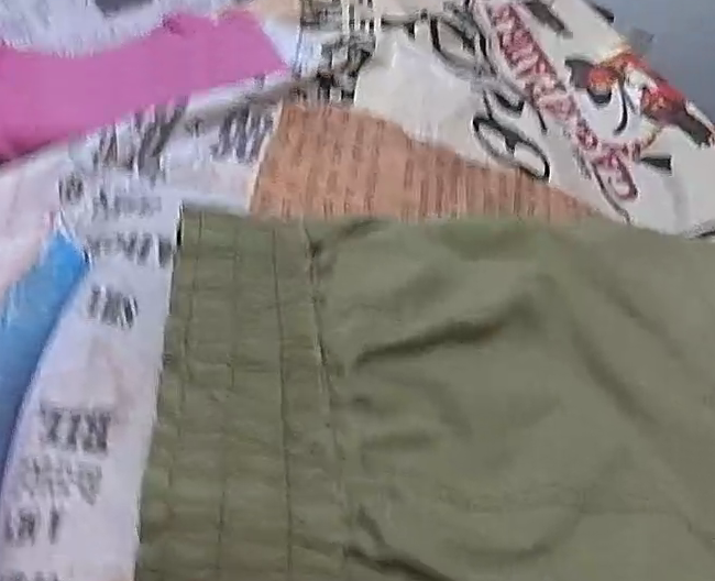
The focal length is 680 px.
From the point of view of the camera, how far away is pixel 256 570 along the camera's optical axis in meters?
0.15

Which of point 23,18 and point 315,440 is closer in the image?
point 315,440

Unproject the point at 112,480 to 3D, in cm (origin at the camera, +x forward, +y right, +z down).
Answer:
(19.2, -7.6, 5.6)

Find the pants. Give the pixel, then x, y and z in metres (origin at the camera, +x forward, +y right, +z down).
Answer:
(516, 445), at (0.212, 0.052, 0.049)

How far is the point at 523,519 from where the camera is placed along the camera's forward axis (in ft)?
0.62

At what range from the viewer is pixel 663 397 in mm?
298

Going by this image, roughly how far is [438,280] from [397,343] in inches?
1.61

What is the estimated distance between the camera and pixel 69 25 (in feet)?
1.64

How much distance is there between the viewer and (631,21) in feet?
5.67

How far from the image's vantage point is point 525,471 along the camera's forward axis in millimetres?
205

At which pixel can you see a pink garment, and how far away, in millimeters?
[65,87], 418 millimeters

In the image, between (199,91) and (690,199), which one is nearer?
(199,91)

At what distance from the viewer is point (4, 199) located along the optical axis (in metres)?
0.31

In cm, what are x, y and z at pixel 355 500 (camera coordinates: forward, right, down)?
(17.4, 0.0, 5.5)

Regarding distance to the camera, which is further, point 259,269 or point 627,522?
point 259,269

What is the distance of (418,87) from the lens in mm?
444

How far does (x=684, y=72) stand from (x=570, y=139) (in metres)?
1.72

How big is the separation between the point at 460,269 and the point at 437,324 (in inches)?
1.37

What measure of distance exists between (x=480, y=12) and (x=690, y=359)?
417 millimetres
